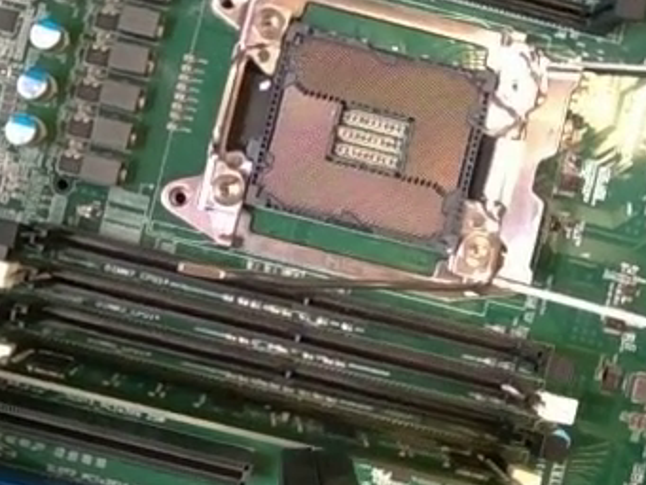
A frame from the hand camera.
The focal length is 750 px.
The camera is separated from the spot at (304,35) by 20.1 cm.
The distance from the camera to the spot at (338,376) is 20.6 cm.
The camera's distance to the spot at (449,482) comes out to 19.0 cm.
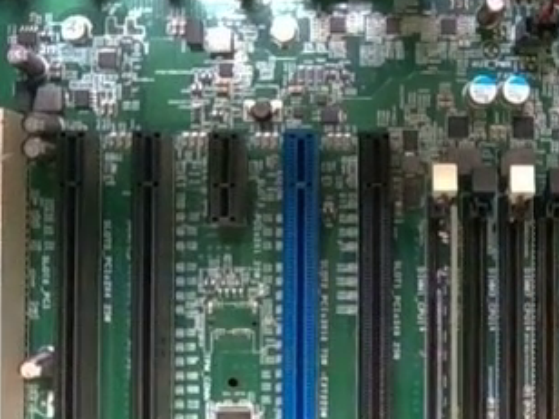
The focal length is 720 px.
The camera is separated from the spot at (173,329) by 20.5 cm.
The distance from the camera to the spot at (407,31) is 20.3 cm.
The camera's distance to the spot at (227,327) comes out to 20.5 cm.
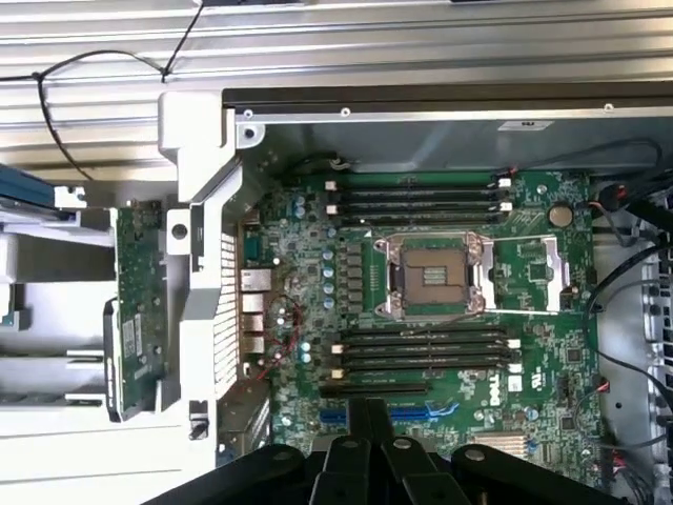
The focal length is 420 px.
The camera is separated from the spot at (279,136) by 25.9 cm.
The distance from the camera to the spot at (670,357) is 35.6 cm.
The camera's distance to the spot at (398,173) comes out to 36.2 cm.
